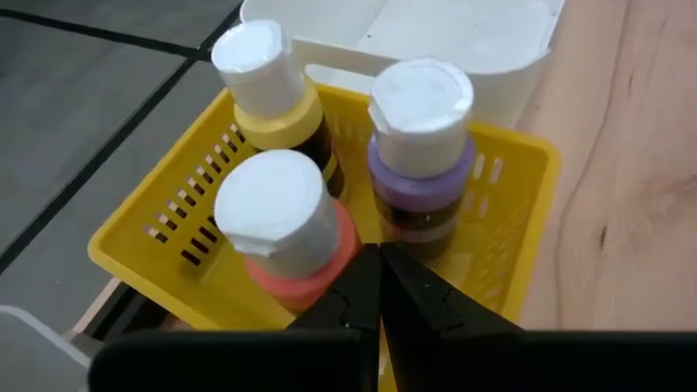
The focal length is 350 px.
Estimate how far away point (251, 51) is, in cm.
11.2
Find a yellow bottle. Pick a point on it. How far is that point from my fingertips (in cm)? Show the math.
Where the fingertips would meet: pixel (383, 261), depth ≈ 11.0 cm
Yellow bottle: pixel (279, 113), depth ≈ 12.5 cm
Ahead = object depth - fingertip depth = 12.5 - 11.0 = 1.5 cm
Right of the fingertips ≈ -3.5 cm
Down from the fingertips ≈ -4.9 cm
Straight-line distance = √(ahead² + right² + down²) = √(1.5² + (-3.5)² + (-4.9)²) = 6.2 cm
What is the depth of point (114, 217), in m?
0.145
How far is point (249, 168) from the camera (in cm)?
8.3
